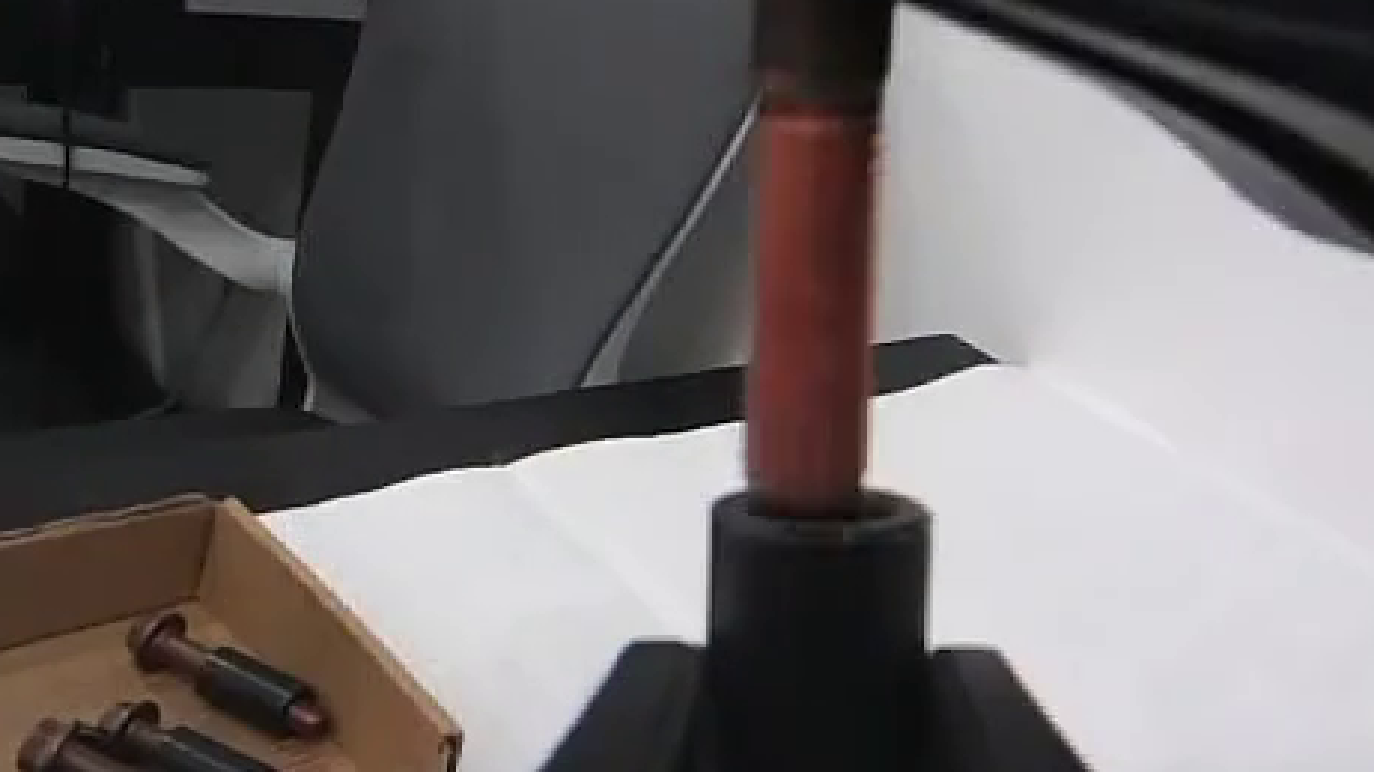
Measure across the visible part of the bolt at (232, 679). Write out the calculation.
Actual size ≈ 7.3 cm
Edges: (132, 626), (327, 731)
Size in pixels = √((327 - 132)² + (731 - 626)²) = 221 px
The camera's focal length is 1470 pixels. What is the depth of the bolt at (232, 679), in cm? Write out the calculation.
Distance = focal length × actual size / size in pixels = 1470 × 7.3 / 221 = 48.6 cm
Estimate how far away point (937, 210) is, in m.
0.97
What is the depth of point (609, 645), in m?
0.56
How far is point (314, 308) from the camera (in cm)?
124.3
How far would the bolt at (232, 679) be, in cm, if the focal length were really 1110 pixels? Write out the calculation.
Distance = focal length × actual size / size in pixels = 1110 × 7.3 / 221 = 36.7 cm
